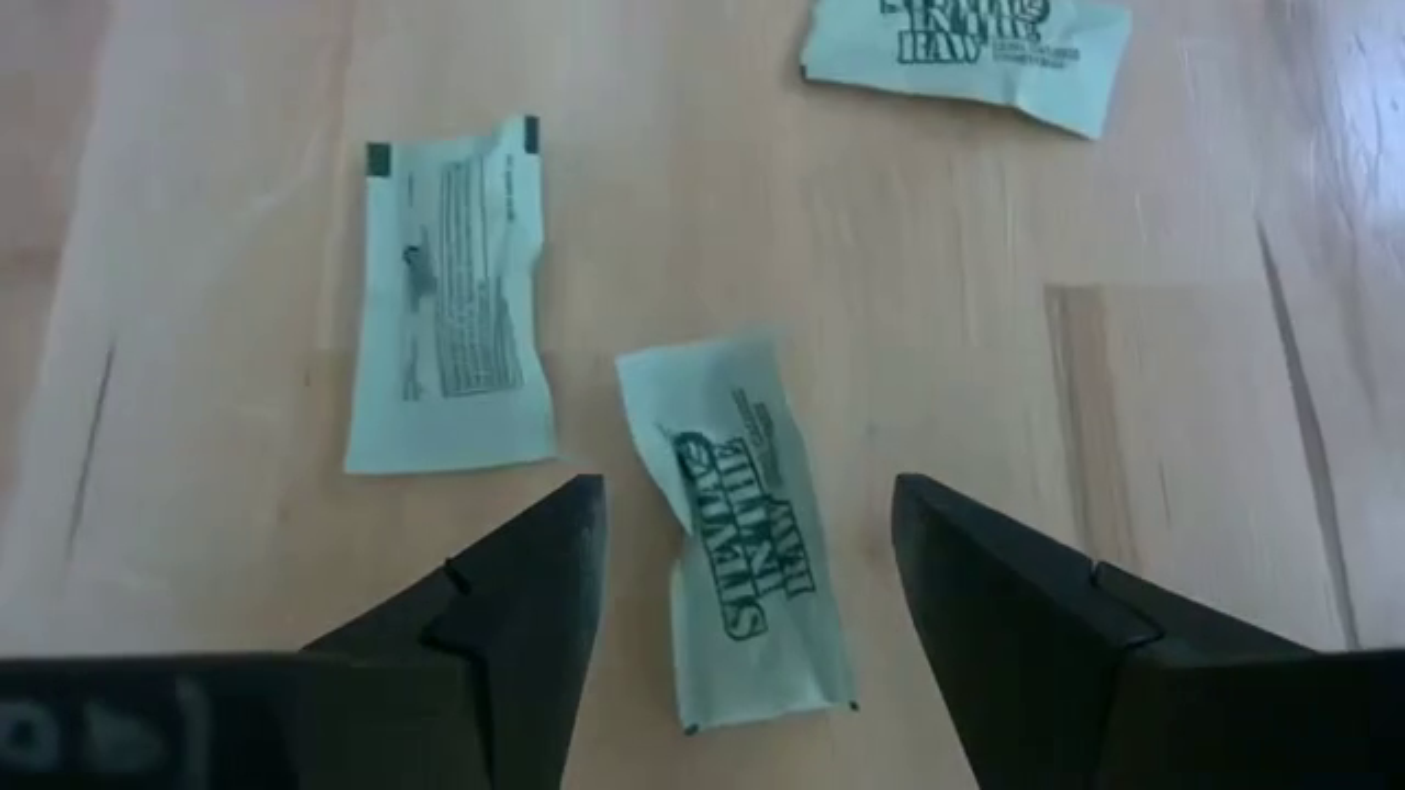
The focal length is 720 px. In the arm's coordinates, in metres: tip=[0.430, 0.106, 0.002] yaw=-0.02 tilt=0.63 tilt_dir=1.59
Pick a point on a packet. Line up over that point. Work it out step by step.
Packet: pixel (451, 409)
Spot straight below the gripper: (765, 516)
Offset right in the picture ~ -0.051 m
Offset up in the picture ~ 0.017 m
Picture right, in the arm's axes = (cos(yaw), sin(yaw)) = (cos(-0.02), sin(-0.02)) = (1.000, -0.020)
Picture up, in the arm's axes = (-sin(yaw), cos(yaw)) = (0.020, 1.000)
Move = offset right * picture right + offset up * picture up = -0.051 * (1.000, -0.020) + 0.017 * (0.020, 1.000) = (-0.051, 0.018) m
Target = tip + move = (0.430, 0.106) + (-0.051, 0.018) = (0.379, 0.124) m
Distance to move = sqrt((-0.051)**2 + 0.018**2) = 0.054 m
Lined up before moving (within 0.02 m)? 0.054 >= 0.02, so no
